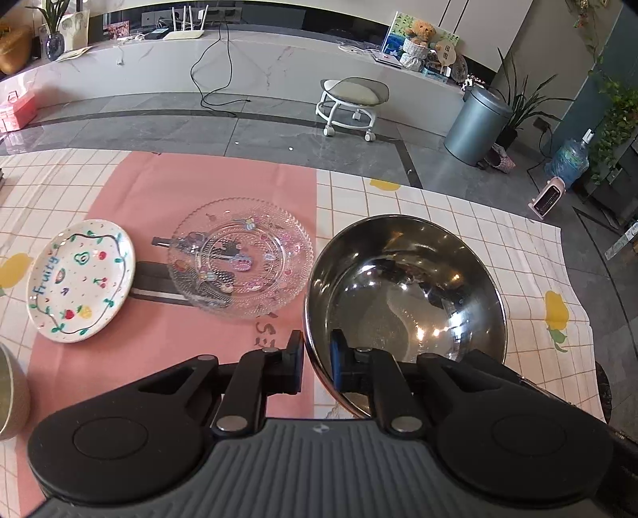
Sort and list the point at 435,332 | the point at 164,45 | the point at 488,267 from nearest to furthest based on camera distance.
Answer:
the point at 435,332
the point at 488,267
the point at 164,45

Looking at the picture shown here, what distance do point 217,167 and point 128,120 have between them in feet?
3.727

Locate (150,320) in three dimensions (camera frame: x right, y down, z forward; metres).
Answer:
(-0.158, 0.051, 0.244)

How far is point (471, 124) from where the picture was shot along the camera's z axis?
4.034 feet

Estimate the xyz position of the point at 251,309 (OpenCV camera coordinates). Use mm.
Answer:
(-63, 41, 273)

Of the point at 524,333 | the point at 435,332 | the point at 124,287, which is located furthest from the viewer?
the point at 524,333

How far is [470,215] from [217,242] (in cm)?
38.4

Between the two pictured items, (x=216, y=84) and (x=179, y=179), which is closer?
(x=179, y=179)

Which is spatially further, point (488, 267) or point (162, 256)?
point (488, 267)

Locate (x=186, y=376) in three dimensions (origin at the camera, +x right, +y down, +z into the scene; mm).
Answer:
(-41, 34, 81)

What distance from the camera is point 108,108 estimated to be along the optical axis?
1077mm

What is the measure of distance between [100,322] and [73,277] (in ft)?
0.245

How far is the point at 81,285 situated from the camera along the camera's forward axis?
0.769 feet

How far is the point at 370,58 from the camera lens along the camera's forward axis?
47.10 inches

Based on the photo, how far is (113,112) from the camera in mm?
1066

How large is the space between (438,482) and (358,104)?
1316 millimetres

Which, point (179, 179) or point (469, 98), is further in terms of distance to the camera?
point (469, 98)

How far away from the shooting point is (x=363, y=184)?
417 millimetres

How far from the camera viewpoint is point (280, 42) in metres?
1.099

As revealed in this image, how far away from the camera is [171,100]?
1174 millimetres

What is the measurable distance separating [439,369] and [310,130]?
4.192 feet

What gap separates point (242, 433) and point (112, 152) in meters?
0.485

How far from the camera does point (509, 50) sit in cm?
115.3
